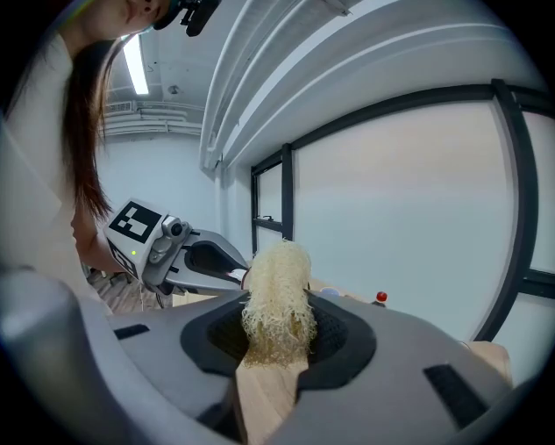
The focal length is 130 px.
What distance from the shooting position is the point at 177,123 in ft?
5.821

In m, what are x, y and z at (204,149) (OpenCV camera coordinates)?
(-1.120, -1.122, 1.747)

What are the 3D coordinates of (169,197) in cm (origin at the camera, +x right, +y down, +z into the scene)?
(-210.1, -48.3, 215.1)

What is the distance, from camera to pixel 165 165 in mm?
2031

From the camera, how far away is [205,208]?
248.0 centimetres

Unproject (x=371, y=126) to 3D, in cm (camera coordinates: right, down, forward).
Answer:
(59.5, -61.2, 62.9)

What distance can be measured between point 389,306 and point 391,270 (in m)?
0.246

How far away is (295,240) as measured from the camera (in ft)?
4.470

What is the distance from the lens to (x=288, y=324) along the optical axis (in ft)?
0.229

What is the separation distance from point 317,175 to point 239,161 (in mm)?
1333

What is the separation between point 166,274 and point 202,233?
3.26 inches

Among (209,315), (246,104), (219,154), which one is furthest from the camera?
(219,154)

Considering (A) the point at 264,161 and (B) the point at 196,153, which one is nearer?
(A) the point at 264,161

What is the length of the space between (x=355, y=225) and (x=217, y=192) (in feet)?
8.022

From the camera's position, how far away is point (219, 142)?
1.508m

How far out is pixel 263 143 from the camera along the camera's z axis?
1343 mm

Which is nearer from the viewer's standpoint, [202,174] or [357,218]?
[357,218]

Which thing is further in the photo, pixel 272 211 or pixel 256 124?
pixel 272 211

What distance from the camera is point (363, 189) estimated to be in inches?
29.44

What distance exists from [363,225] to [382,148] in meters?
0.490

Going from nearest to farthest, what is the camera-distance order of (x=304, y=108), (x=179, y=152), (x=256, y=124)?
(x=304, y=108), (x=256, y=124), (x=179, y=152)

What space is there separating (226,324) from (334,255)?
104.8 cm

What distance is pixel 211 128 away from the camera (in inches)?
48.55
